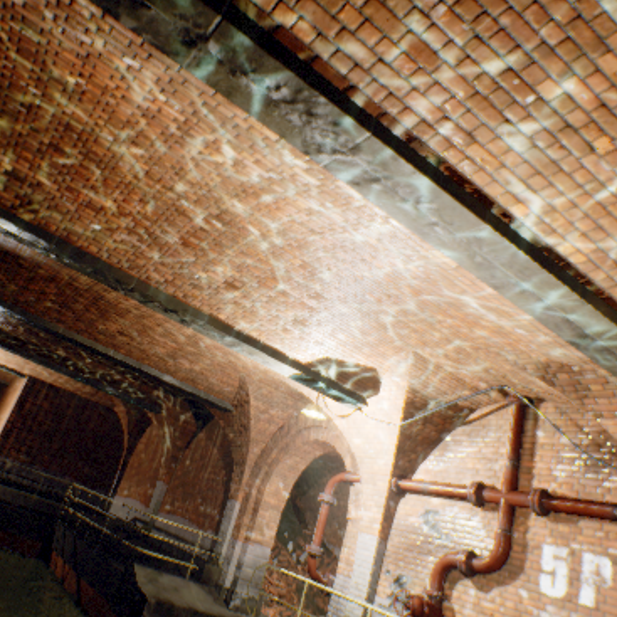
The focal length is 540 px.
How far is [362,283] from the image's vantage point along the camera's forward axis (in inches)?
267

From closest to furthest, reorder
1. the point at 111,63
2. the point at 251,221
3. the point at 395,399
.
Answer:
the point at 111,63
the point at 251,221
the point at 395,399

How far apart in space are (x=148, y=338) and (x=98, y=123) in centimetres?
698

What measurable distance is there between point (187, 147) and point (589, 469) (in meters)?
6.69

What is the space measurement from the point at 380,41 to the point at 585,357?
4.59 m

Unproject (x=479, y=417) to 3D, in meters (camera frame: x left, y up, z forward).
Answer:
(-2.80, -1.81, 9.44)

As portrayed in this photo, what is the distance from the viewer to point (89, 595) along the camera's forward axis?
507 inches

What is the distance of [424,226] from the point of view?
4596 mm

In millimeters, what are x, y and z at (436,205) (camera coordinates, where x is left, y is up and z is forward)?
(-967, 803, 4319)

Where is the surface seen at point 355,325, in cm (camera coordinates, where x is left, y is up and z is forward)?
(-64, -24, 799)

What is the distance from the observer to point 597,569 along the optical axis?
7.14 meters

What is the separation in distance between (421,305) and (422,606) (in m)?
4.56

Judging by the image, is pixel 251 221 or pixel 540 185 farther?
pixel 251 221

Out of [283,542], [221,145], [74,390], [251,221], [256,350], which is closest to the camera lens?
[221,145]

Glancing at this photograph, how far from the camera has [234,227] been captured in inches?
251

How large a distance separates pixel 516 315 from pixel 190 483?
12985 mm

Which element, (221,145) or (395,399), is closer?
(221,145)

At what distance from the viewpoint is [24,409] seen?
19461 mm

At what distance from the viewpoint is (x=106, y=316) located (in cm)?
1094

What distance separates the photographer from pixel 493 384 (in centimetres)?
869

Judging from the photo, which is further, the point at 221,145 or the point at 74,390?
the point at 74,390

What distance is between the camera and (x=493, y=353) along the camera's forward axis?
747 cm

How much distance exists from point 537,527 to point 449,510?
1472 millimetres
